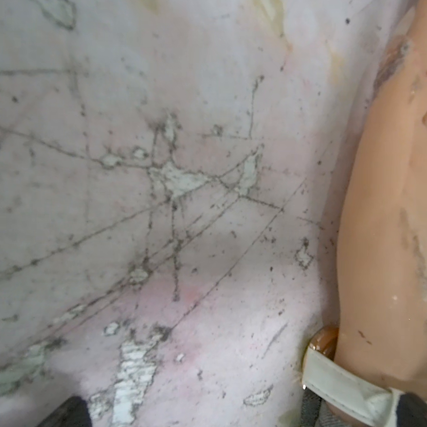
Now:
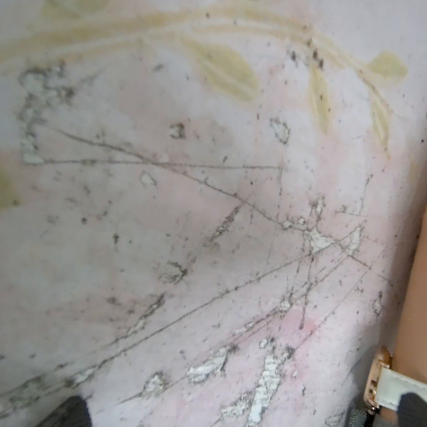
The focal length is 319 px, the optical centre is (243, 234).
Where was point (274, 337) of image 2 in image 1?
[130, 318]
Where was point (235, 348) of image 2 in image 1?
[59, 342]
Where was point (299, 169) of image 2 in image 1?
[113, 72]
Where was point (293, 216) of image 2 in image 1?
[121, 148]
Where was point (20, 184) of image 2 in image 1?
out of view
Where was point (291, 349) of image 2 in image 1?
[165, 329]
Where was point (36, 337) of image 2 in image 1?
out of view
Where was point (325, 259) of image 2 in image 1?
[199, 205]
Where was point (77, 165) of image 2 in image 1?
out of view
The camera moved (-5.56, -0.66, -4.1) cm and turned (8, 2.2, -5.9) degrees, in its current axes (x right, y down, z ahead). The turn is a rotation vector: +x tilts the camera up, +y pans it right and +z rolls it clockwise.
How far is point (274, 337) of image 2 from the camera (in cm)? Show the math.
Match in image 1: (130, 318)
Lens distortion: small, but non-square pixels can throw off triangulation
Depth by eye ≈ 13.5 cm
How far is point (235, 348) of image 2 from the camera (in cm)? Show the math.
Match in image 1: (59, 342)
Lens distortion: small, but non-square pixels can throw off triangulation
Depth by eye ≈ 12.5 cm
